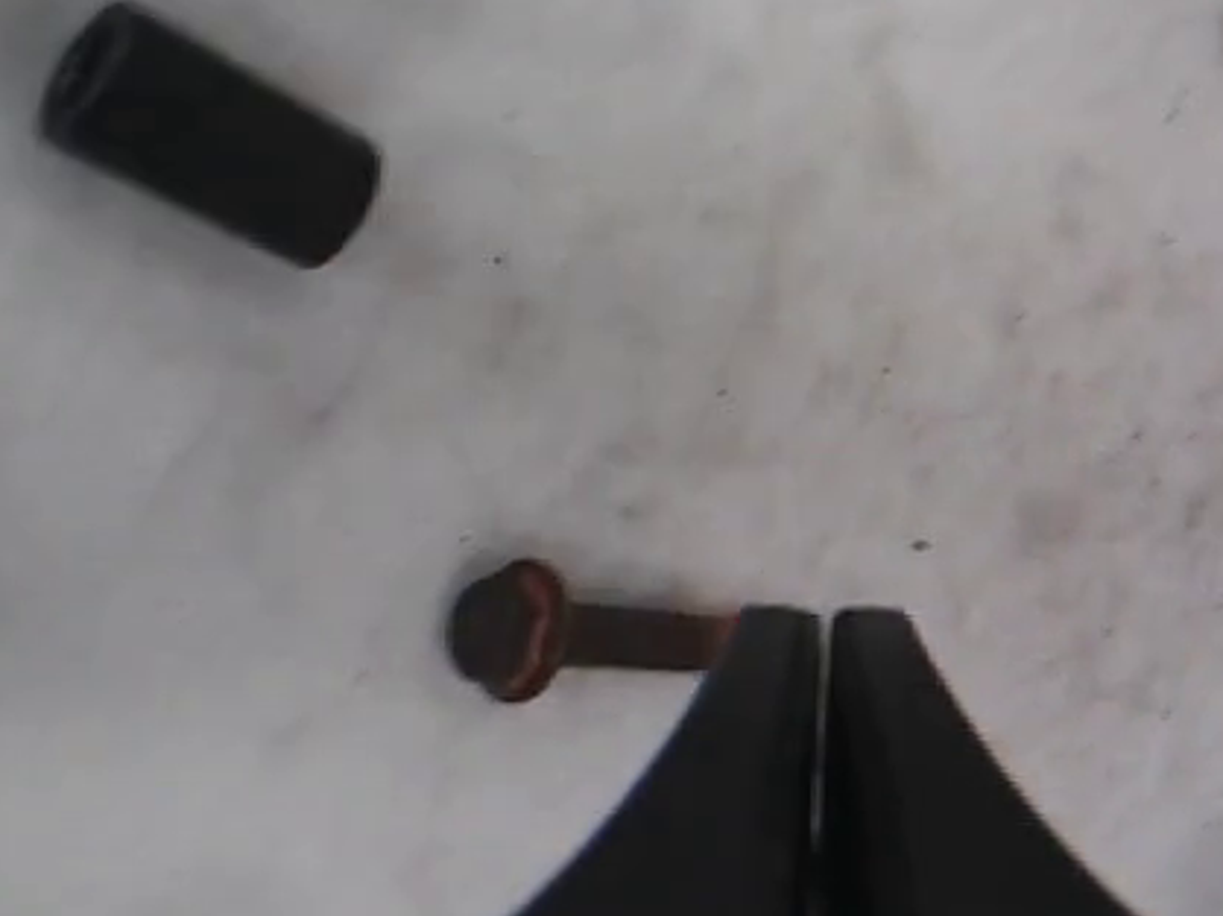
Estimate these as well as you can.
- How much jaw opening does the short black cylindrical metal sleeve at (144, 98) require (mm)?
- 17 mm.
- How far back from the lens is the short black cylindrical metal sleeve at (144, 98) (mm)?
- 156 mm.
